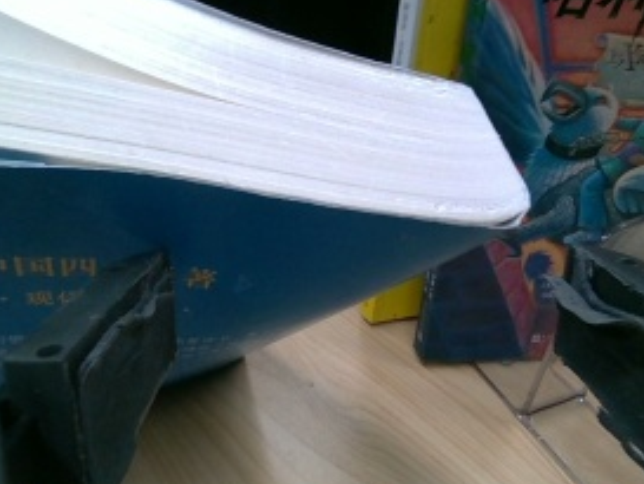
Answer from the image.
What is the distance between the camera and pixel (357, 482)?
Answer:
24.6 cm
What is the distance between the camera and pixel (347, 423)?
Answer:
27.5 cm
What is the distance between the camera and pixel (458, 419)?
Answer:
28.1 cm
